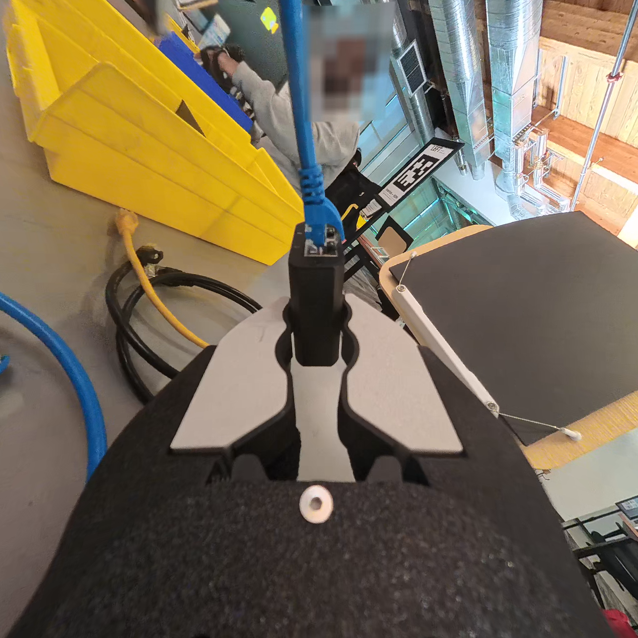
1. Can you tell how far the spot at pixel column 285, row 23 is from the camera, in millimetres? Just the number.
65
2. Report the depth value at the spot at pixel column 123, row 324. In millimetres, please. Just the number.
157
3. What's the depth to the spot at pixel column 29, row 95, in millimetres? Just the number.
193
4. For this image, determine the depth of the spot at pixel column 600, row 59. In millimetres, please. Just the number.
2364
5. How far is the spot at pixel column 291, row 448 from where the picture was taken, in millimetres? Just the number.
220
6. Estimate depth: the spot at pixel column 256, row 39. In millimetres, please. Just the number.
2818
